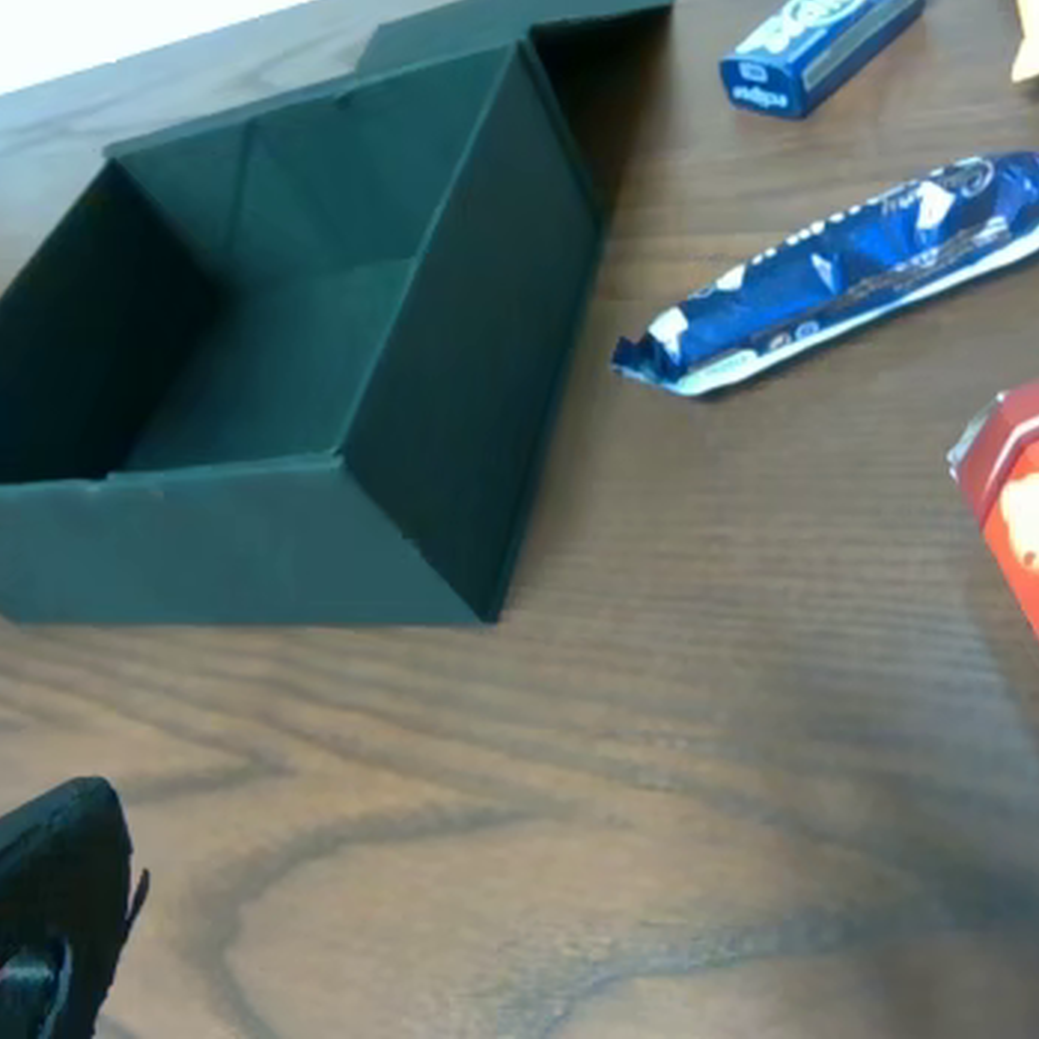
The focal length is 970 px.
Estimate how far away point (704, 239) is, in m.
0.349
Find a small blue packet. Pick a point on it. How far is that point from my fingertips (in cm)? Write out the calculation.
Where the fingertips would meet: pixel (581, 853), depth: about 9.5 cm
Small blue packet: pixel (954, 224), depth: about 27.6 cm
Forward = object depth - fingertip depth = 27.6 - 9.5 = 18.1 cm
Right of the fingertips: about 10.6 cm
Down from the fingertips: about -11.3 cm
Straight-line distance = sqrt(forward^2 + right^2 + down^2) = sqrt(18.1^2 + 10.6^2 + (-11.3)^2) = 23.8 cm
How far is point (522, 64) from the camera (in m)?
0.319
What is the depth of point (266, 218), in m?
0.409
